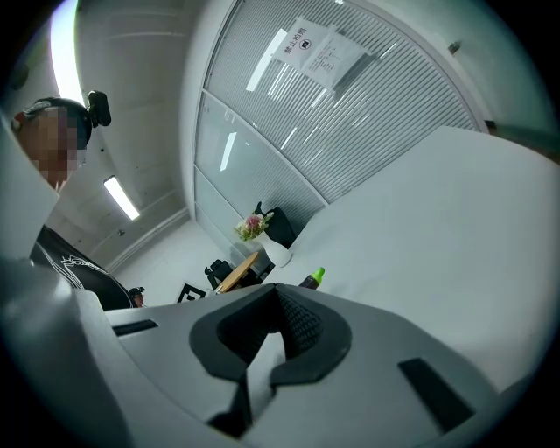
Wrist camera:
> Distance of the spot at pixel (x=341, y=245) from the lens (m)? Round it. Reply in plain English.
Around 0.4 metres.
> What's the depth to the spot at pixel (x=174, y=153) (m)? Round it. Reply in plain English.
It's about 2.0 metres away.
> Which is closer to the camera if you compare the spot at pixel (x=169, y=185) and the spot at pixel (x=213, y=201)? Reply in plain English.
The spot at pixel (x=213, y=201) is in front.
